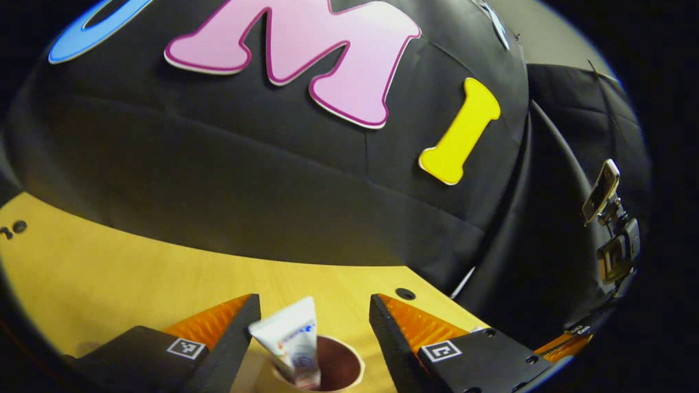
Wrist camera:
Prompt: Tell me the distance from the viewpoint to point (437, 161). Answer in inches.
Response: Around 18.2 in.

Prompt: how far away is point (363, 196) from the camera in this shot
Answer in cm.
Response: Approximately 41.2 cm.

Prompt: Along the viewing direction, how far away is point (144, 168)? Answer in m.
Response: It's about 0.217 m away.

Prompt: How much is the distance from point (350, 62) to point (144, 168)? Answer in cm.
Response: 36.6 cm or so.

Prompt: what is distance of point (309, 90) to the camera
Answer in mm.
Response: 284 mm.

